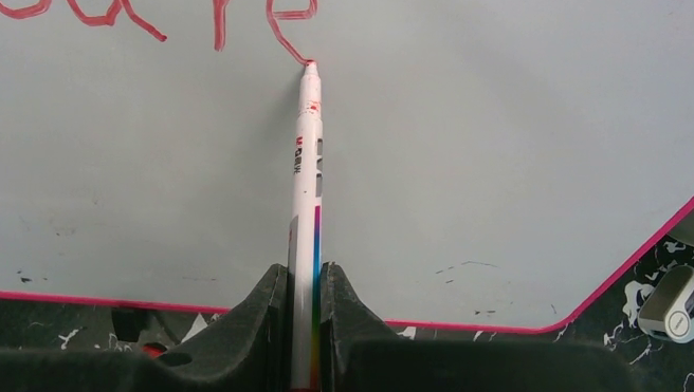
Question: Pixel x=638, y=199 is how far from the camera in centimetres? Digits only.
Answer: 24.8

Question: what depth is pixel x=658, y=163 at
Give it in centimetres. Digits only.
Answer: 23.0

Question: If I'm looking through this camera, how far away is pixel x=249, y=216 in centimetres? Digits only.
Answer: 23.4

